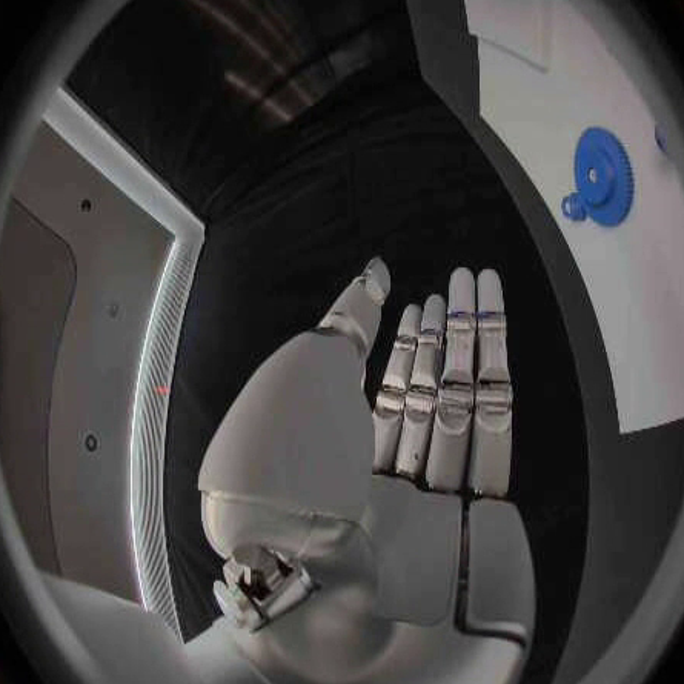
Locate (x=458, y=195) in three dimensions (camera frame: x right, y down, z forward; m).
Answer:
(0.431, -0.443, 0.633)

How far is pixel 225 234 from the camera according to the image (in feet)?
4.175

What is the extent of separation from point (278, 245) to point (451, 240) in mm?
771

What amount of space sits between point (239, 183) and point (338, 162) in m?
0.915

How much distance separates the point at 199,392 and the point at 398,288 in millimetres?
1076

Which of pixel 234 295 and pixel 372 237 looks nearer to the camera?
pixel 372 237

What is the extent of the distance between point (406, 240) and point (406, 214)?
0.102 m

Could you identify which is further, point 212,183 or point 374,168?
point 212,183

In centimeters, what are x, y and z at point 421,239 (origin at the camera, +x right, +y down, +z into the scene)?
(27.5, -29.0, 65.9)

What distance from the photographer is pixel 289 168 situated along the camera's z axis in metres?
1.155

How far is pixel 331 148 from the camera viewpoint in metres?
1.035

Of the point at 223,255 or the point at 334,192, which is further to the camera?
the point at 223,255

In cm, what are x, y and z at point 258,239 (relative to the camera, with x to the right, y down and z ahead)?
(-46.4, -46.1, 106.0)

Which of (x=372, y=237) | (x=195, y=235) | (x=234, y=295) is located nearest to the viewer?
(x=372, y=237)

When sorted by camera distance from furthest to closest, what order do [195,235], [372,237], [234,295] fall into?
[195,235]
[234,295]
[372,237]

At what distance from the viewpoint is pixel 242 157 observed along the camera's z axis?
1205mm

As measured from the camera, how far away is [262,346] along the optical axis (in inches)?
33.07

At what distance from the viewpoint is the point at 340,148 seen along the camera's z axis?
3.274 feet

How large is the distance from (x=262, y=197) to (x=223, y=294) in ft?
1.868

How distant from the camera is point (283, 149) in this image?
1.228m

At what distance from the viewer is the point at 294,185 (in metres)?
1.070

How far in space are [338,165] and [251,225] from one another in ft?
1.951

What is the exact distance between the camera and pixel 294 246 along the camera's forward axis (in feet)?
3.000
